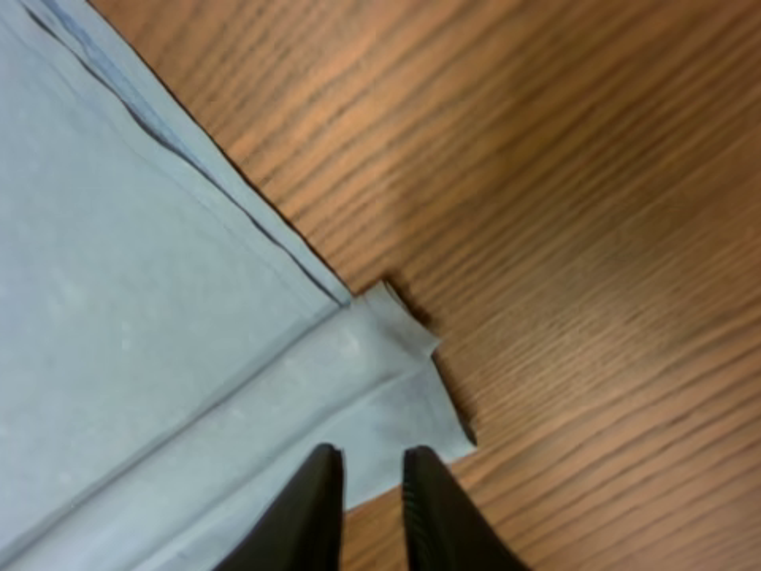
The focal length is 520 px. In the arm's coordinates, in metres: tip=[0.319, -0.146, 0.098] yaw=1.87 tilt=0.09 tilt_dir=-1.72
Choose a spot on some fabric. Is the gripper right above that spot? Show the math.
Fabric: pixel (127, 349)
Going straight down, the gripper lands at: (396, 270)
Gap right in the picture ≈ -0.114 m
Gap up in the picture ≈ -0.041 m
Picture right, in the arm's axes = (cos(yaw), sin(yaw)) = (cos(1.87), sin(1.87)) = (-0.295, 0.956)
Picture up, in the arm's axes = (-sin(yaw), cos(yaw)) = (-0.956, -0.295)
Move = gap right × picture right + gap up × picture up = -0.114 × (-0.295, 0.956) + (-0.041) × (-0.956, -0.295) = (0.073, -0.097) m
Goal = tip + move = (0.319, -0.146) + (0.073, -0.097) = (0.392, -0.243) m
Length of the move = √(0.073² + (-0.097)²) = 0.121 m
Lined up (within 0.02 m)? 0.121 ≥ 0.02, so no
